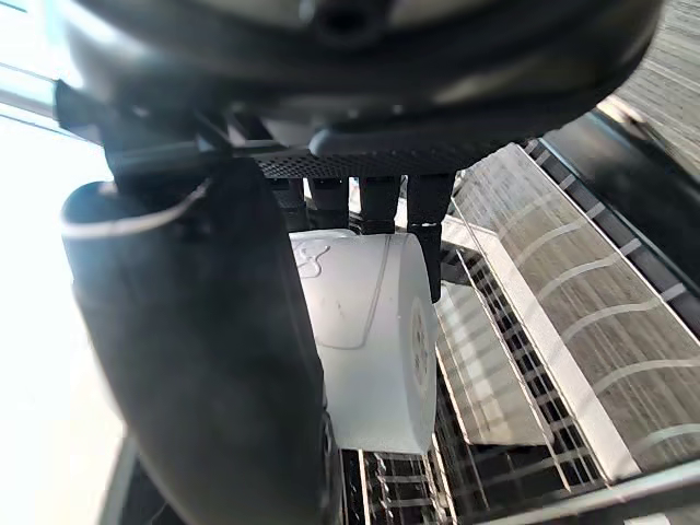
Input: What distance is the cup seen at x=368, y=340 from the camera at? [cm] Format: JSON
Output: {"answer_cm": 9.0}
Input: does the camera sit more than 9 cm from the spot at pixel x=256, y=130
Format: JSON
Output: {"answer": false}
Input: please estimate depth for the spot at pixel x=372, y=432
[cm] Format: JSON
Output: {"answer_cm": 9.2}
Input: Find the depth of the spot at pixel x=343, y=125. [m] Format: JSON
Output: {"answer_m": 0.056}
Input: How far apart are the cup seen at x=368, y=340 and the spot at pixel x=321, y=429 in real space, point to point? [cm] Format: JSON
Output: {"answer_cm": 2.6}
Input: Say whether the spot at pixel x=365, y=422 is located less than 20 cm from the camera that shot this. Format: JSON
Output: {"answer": true}
